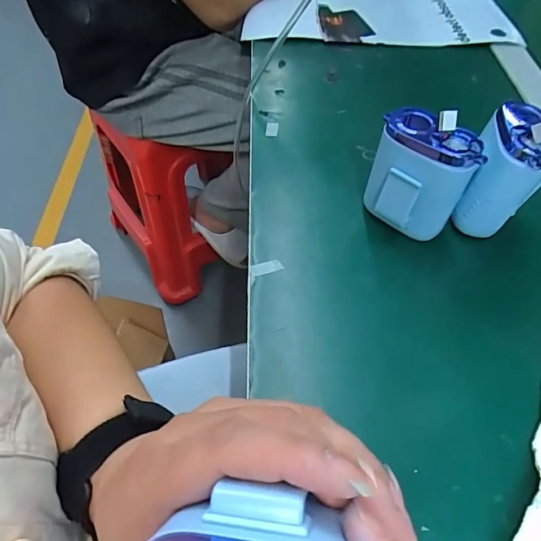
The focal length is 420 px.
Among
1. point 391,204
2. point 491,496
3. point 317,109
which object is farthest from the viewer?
point 317,109

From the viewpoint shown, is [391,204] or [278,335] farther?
[391,204]

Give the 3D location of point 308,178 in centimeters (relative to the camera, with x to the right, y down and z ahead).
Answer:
(3.4, -8.3, 37.9)

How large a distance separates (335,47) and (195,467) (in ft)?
1.683

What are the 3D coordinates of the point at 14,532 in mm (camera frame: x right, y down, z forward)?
(-105, 108, 174)

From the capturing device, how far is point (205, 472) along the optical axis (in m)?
0.132

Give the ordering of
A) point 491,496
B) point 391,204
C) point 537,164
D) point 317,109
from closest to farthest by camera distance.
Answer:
point 491,496 < point 537,164 < point 391,204 < point 317,109

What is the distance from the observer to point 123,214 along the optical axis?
3.812ft

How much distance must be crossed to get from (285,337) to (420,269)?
0.122 metres

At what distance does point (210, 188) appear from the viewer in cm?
97.3

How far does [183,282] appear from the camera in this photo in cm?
115.3

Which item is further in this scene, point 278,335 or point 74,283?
point 74,283

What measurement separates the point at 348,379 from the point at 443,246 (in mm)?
144

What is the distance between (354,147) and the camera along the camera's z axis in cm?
40.5

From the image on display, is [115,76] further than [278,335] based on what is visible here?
Yes

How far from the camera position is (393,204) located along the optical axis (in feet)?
1.036

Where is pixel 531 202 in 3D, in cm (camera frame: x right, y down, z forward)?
(22.2, -5.8, 36.0)

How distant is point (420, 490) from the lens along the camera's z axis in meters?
0.233

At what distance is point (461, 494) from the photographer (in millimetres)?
232

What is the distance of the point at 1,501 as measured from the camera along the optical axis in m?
0.173

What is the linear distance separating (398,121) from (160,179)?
705 millimetres

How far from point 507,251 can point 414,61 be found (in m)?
0.277
